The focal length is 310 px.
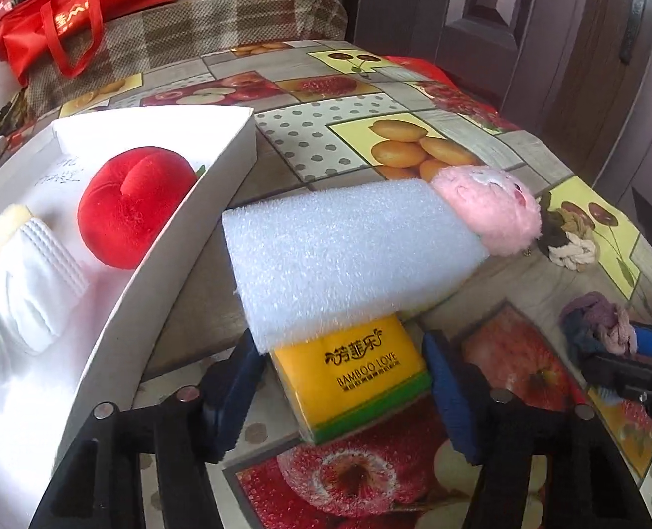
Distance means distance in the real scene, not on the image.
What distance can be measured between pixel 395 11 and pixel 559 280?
0.771 metres

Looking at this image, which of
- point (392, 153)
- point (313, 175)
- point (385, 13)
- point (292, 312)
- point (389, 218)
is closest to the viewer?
point (292, 312)

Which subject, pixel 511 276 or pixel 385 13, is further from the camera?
pixel 385 13

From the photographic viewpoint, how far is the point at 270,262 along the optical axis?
0.305 feet

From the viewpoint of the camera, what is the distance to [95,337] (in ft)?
0.378

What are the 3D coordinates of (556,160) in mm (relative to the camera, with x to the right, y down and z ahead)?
(256, -116, 257)

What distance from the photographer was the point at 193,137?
202mm

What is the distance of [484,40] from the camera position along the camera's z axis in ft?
1.551

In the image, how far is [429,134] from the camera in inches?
10.08

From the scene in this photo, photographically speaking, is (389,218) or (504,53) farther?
(504,53)

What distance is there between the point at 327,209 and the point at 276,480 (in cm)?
10.2

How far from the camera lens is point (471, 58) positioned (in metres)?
0.529

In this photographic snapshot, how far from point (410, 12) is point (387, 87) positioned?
0.530 meters

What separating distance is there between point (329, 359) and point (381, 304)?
2.5 cm

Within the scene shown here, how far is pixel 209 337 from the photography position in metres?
0.127

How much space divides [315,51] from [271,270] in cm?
48.6

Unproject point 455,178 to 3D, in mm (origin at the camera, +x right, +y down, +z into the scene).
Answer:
(68, -46, 149)

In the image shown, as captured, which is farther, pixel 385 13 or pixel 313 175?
pixel 385 13

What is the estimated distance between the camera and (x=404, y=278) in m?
0.094

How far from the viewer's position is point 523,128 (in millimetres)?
484

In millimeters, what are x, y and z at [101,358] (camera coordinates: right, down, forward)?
(-78, 32, 81)

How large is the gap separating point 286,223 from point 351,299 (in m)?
0.035

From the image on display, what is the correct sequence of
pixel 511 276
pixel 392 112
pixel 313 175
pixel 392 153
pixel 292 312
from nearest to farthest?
pixel 292 312 → pixel 511 276 → pixel 313 175 → pixel 392 153 → pixel 392 112
